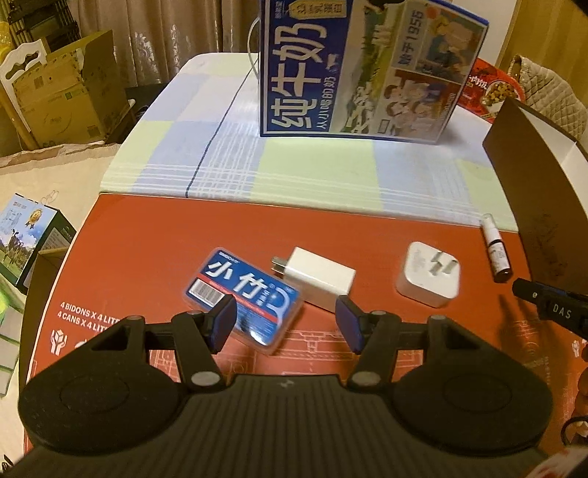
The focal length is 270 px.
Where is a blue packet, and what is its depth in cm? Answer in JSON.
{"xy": [268, 302], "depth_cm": 19.6}
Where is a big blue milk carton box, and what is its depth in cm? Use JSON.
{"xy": [346, 68], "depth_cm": 27.0}
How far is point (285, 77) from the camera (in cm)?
27.7
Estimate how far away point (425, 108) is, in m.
0.316
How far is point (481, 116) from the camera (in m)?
0.461
